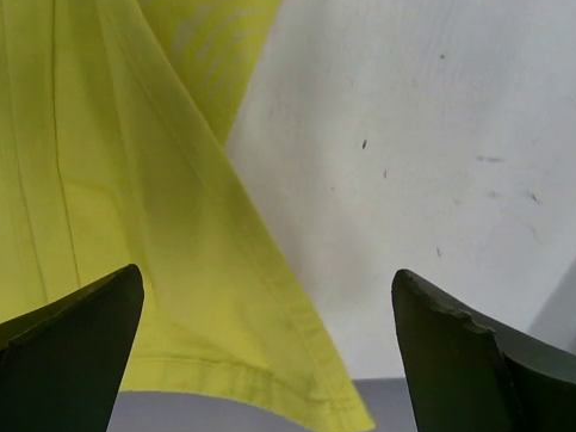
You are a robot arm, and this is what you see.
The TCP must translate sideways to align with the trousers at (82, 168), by 0.085 meters left.
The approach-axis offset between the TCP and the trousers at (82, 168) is 0.069 meters.
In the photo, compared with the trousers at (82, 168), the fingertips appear lower.
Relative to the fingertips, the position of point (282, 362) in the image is lower.
